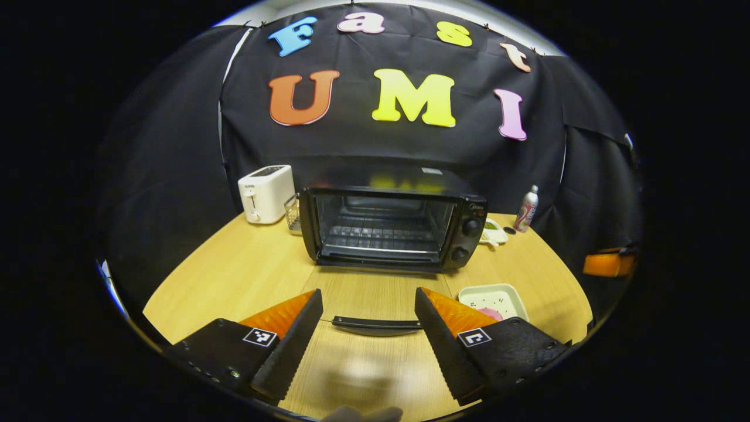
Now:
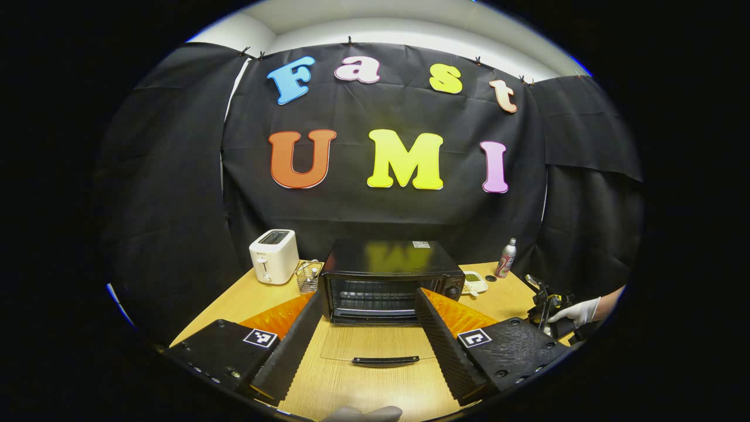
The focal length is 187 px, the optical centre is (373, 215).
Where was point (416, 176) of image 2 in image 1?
[426, 111]
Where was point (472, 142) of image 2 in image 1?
[486, 88]
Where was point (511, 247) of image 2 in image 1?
[533, 195]
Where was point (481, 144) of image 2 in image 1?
[496, 91]
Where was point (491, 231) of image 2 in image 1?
[510, 180]
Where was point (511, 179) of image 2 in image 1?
[529, 130]
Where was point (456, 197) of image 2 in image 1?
[470, 137]
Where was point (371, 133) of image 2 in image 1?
[377, 72]
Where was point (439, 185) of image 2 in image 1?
[451, 123]
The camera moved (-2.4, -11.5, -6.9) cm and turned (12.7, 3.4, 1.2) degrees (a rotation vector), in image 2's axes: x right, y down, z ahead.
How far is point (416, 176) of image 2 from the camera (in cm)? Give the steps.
In image 1: (426, 111)
Lens distortion: too large to triangulate
Estimated depth ≈ 74.2 cm
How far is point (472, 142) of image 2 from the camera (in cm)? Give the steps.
In image 1: (486, 88)
Lens distortion: too large to triangulate
Estimated depth ≈ 71.9 cm
